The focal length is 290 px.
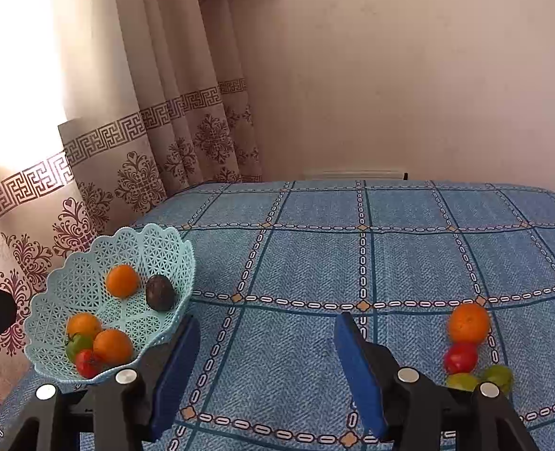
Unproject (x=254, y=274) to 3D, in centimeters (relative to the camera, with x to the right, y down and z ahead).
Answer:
(-2.6, 5.4, 31.6)

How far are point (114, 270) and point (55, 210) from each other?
0.162 meters

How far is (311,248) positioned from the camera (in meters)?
0.343

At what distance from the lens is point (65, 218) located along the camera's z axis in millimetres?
349

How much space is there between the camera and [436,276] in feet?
0.897

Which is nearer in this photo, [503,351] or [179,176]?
[503,351]

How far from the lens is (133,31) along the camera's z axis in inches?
17.24

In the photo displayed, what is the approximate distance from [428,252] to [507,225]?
15.3 cm

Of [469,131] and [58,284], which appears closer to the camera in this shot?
[58,284]

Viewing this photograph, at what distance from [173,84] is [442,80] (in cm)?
88.3

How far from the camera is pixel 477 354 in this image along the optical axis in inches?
6.87

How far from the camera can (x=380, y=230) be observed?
0.357 m

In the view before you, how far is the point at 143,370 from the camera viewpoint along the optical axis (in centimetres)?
7.5

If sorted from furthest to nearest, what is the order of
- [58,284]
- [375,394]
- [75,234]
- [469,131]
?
[469,131], [75,234], [58,284], [375,394]

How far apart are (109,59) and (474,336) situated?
0.655 m

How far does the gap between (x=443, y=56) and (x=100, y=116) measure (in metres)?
1.056

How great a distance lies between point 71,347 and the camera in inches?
8.02

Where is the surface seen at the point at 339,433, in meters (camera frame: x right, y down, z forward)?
(0.046, 0.146, 0.165)

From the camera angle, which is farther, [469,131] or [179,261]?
[469,131]

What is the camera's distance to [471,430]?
1.95 inches

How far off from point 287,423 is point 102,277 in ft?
0.929

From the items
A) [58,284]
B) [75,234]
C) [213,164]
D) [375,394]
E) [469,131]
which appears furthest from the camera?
[469,131]

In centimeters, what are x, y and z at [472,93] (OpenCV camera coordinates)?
(71.7, -49.7, 81.5)
